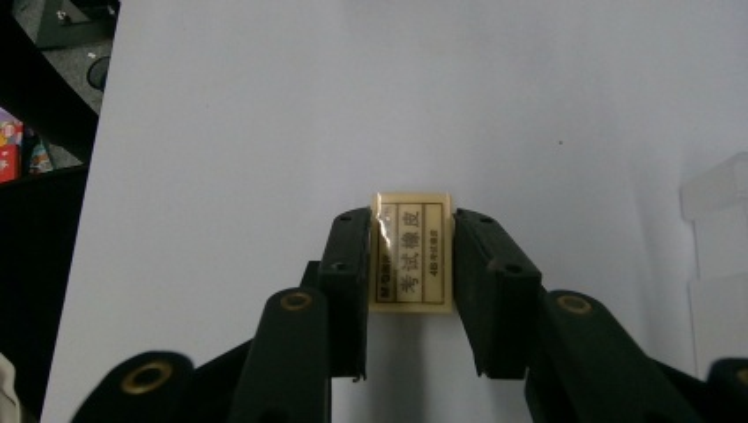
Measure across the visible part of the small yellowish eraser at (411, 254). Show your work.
Actual span ≈ 2.7 cm
Endpoints: (411, 194), (411, 311)
Apparent span = 311 − 194 = 117 px
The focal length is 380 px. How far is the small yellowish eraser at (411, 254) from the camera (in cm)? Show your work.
Distance = focal length × actual span / apparent span = 380 × 2.7 / 117 = 8.8 cm
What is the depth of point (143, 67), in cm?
14.7
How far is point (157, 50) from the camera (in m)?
0.149
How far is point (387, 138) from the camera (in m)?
0.128
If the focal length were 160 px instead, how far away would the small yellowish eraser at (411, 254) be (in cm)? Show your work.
Distance = focal length × actual span / apparent span = 160 × 2.7 / 117 = 3.7 cm
